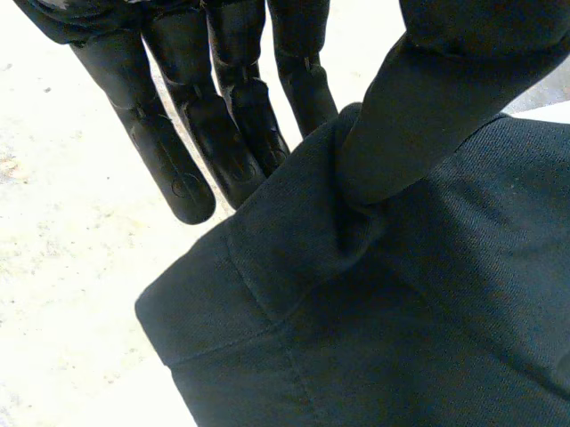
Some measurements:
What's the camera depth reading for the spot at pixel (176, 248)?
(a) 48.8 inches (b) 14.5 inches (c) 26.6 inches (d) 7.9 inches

c

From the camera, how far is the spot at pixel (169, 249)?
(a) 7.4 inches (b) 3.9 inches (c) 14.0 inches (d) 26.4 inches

d

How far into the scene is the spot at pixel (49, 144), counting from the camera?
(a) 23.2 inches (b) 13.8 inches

a

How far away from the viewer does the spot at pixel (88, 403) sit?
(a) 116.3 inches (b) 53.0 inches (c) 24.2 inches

c

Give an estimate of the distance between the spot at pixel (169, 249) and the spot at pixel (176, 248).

0.5 inches

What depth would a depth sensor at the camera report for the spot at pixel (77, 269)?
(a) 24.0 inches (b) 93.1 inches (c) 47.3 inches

a

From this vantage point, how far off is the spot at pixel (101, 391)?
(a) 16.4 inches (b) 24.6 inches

b

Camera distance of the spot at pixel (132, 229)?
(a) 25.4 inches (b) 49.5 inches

a

